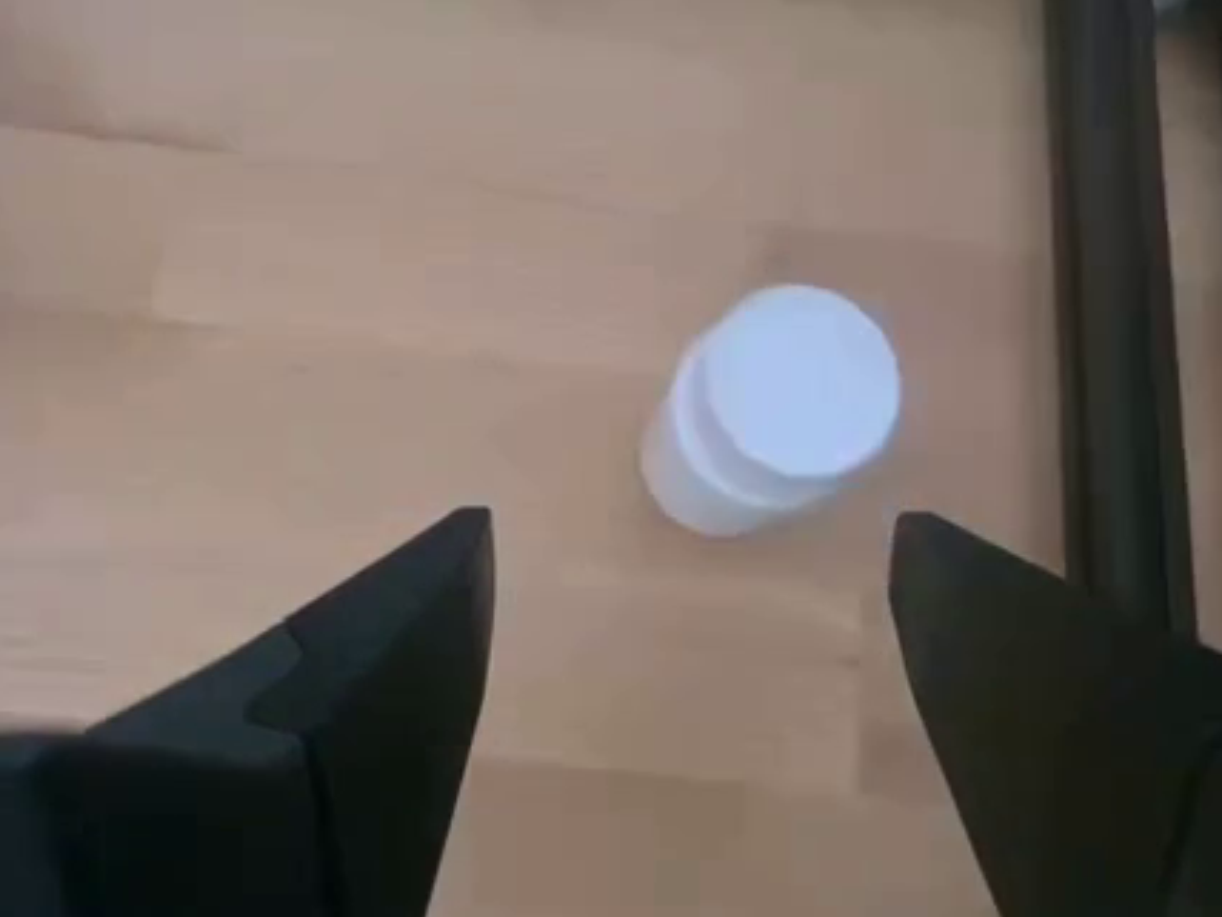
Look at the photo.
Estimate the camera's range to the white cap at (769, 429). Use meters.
0.162m

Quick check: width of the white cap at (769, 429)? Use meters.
0.037m

